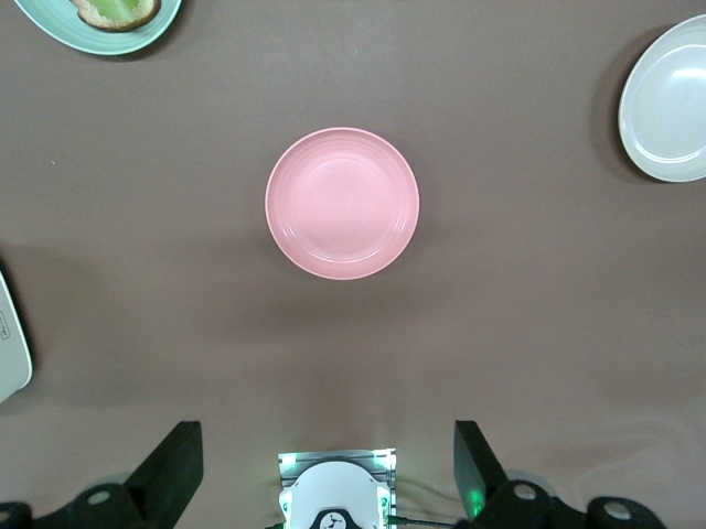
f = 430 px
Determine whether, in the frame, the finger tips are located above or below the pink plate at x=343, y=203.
The finger tips appear below the pink plate at x=343, y=203 in the frame.
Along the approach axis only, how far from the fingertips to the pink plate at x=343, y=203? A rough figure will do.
17in more.
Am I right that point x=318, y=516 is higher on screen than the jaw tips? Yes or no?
No.
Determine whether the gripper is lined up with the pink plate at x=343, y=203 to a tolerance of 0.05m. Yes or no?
no
